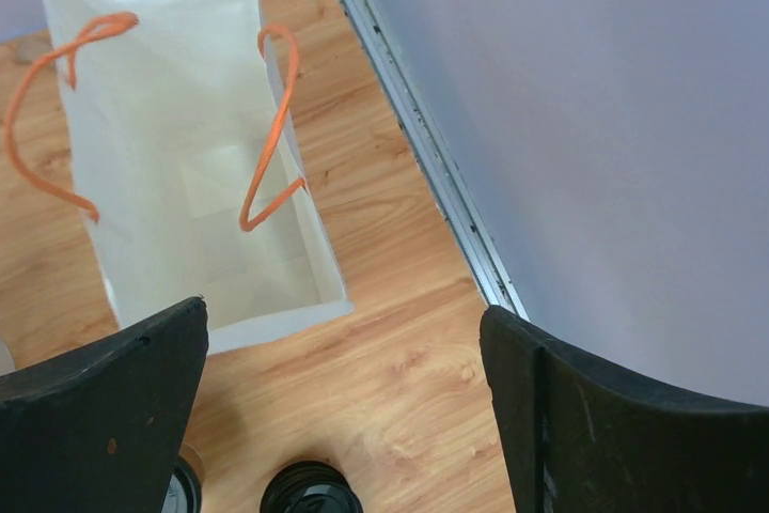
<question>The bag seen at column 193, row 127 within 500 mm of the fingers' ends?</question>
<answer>yes</answer>
